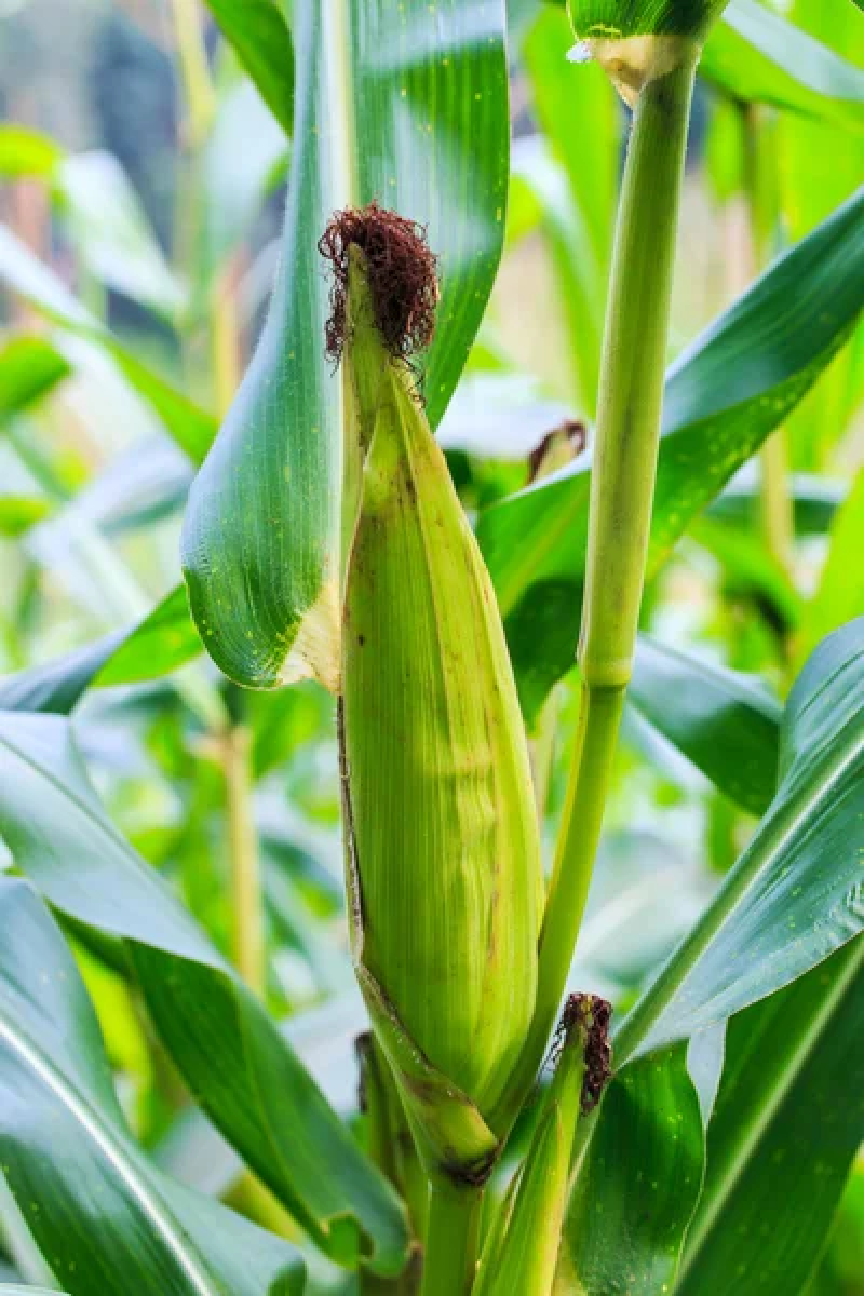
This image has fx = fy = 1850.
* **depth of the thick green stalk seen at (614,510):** 54.0cm
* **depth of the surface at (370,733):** 53.0cm
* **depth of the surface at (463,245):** 60.7cm
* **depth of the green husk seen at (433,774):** 52.7cm
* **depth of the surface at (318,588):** 54.8cm
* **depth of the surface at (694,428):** 69.2cm
